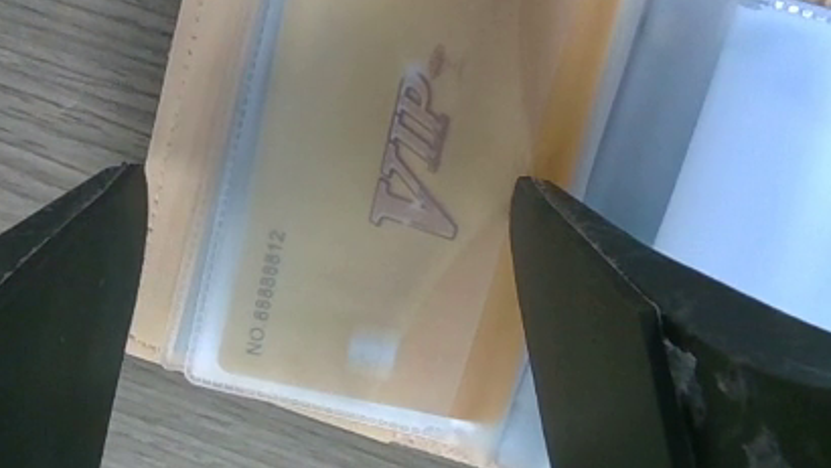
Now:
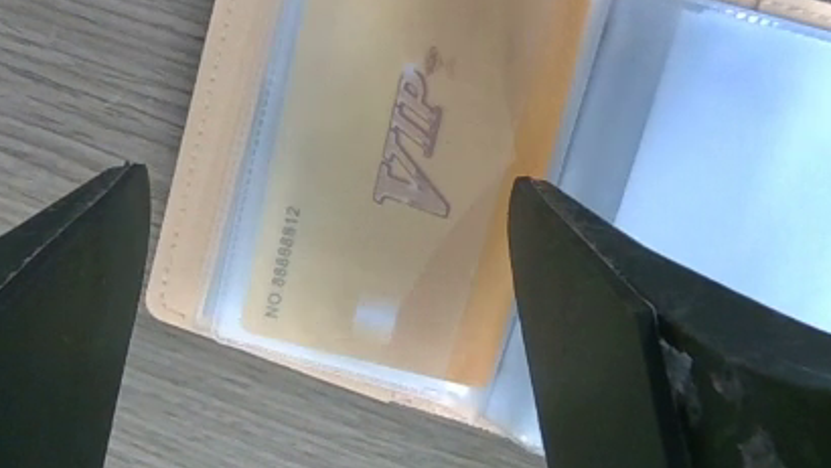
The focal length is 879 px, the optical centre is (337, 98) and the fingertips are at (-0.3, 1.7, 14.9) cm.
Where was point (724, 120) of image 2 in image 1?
[784, 137]
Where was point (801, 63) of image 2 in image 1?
out of view
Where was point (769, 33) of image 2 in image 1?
out of view
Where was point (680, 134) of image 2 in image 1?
[732, 153]
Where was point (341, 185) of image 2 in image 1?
[333, 205]
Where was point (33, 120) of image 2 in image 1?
out of view
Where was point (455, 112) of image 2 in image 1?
[464, 121]
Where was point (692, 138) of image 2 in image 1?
[747, 158]
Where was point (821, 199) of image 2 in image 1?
out of view
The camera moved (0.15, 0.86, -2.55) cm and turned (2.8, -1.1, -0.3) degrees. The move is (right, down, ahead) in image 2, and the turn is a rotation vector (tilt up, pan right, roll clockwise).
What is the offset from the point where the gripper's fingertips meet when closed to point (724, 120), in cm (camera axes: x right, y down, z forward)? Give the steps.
Match in image 1: (784, 137)
Lens distortion: small
With the camera's turn undone = (784, 137) rotated by (-2.8, 1.1, 0.3) degrees = (807, 183)
Disparity in x = 807 - 724 = 83 px
Pixels from centre = 807 - 337 = 470 px
Depth = (focal length * move right - pixels from centre * move ahead) / disparity = (879 * 0.15 - 470 * (-2.55)) / 83 = (131.85 - (-1198.5)) / 83 = 1330.35 / 83 = 16.0 cm
Right of the camera = (x - centre x) * depth / focal length = (724 - 337) * 16.0 / 879 = 7.0 cm
Down from the camera = (y - centre y) * depth / focal length = (120 - 98) * 16.0 / 879 = 0.4 cm
From the fingertips = (right, down, depth) - fingertips = (7.0, 0.4, 16.0) - (-0.3, 1.7, 14.9) = (7.3, -1.3, 1.1) cm
Is that point where the fingertips would close? no
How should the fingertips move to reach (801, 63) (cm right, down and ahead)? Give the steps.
Match in image 1: out of view, so can't triangulate
Depth: about 16.0 cm
Right of the camera = (x - centre x) * depth / focal length = (801 - 337) * 16.0 / 879 = 8.4 cm
Down from the camera = (y - centre y) * depth / focal length = (63 - 98) * 16.0 / 879 = -0.6 cm
From the fingertips = (right, down, depth) - fingertips = (8.4, -0.6, 16.0) - (-0.3, 1.7, 14.9) = (8.7, -2.3, 1.1) cm
Is that point where the fingertips would close? no
